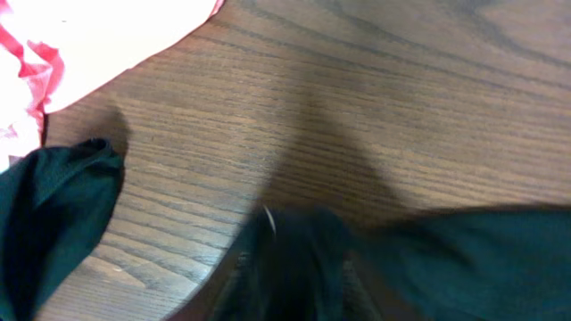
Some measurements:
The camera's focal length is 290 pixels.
Counting pixel columns from the left edge, does the cloth near column 60, row 186 come before the middle column?
yes
To push the pink garment near column 74, row 41 off the farther of the photo's left and right edges, which side of it do I poke, right or left?
left
